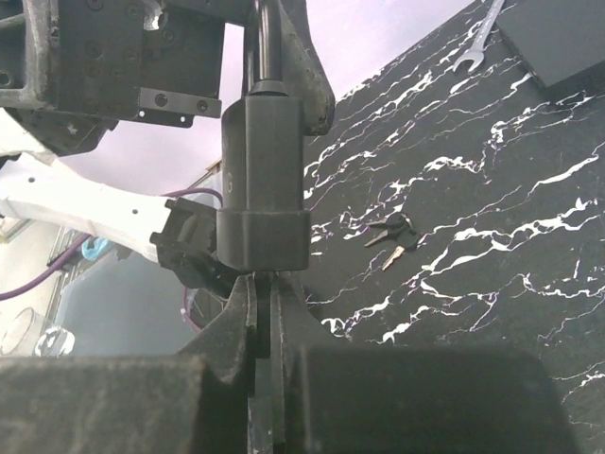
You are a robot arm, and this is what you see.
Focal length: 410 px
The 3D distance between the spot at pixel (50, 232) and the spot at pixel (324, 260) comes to 107.9 centimetres.
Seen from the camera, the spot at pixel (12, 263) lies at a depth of 231.7 centimetres.
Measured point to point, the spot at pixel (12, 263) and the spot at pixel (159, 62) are 272.6 centimetres apart.
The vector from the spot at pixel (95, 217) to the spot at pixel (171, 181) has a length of 37.2 centimetres.
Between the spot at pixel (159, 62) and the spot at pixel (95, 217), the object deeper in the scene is the spot at pixel (95, 217).
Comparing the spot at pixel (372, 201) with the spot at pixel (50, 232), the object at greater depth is the spot at pixel (50, 232).
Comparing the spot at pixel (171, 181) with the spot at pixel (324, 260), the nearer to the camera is the spot at pixel (324, 260).
